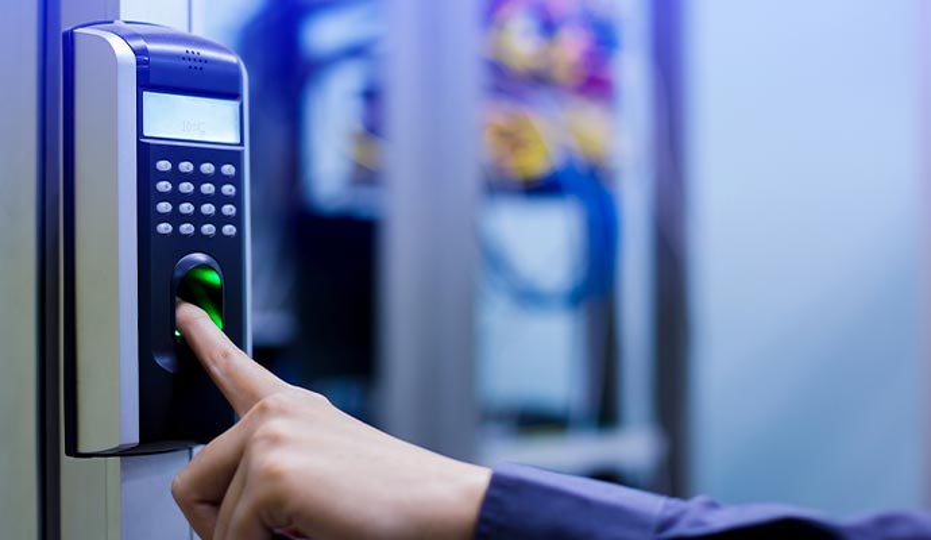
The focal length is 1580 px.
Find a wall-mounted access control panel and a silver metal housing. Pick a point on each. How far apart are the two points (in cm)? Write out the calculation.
Wall-mounted access control panel: pixel (151, 232), depth ≈ 67.0 cm
Silver metal housing: pixel (105, 243), depth ≈ 66.1 cm
Offset across the image ≈ 1.8 cm
Depth offset = 67.0 − 66.1 = 0.9 cm
Distance = √(offset across the image² + depth offset²) = √(1.8² + 0.9²) = 2.0 cm
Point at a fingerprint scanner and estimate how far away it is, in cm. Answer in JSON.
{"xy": [203, 292], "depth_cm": 69.1}
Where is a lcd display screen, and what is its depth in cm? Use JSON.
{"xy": [190, 118], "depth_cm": 68.6}
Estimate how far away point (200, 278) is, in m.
0.690
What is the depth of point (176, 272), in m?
0.677
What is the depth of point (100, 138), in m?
0.660
